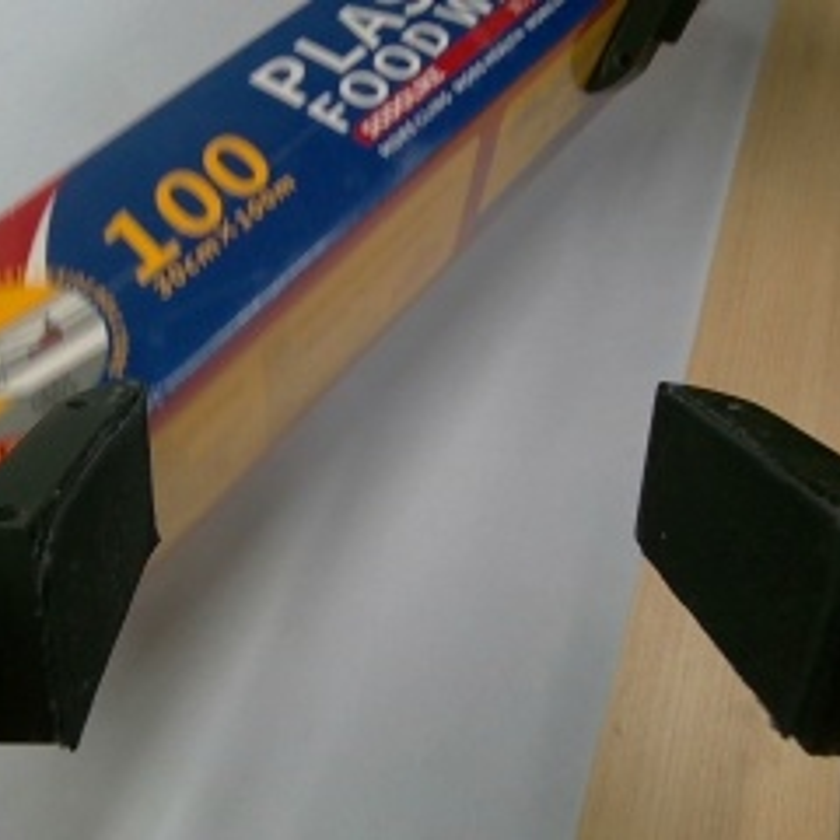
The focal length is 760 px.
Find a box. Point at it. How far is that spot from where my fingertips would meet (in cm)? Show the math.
Where the fingertips would meet: at (390, 434), depth ~ 11.2 cm
Box: at (204, 267), depth ~ 13.8 cm
Ahead = object depth - fingertip depth = 13.8 - 11.2 = 2.6 cm
Right of the fingertips ~ -3.1 cm
Down from the fingertips ~ -3.0 cm
Total distance = sqrt(ahead**2 + right**2 + down**2) = sqrt(2.6**2 + (-3.1)**2 + (-3.0)**2) = 5.0 cm
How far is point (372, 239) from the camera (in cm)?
15.4
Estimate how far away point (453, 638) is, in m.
0.196
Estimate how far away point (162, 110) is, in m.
0.147
